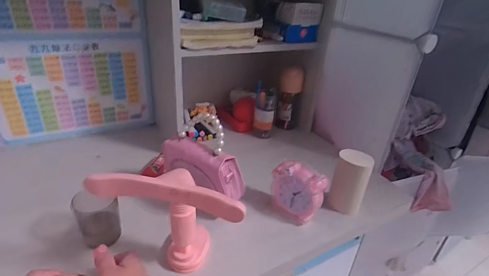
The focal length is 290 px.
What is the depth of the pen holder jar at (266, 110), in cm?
81.3
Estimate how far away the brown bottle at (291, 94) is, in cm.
85.5
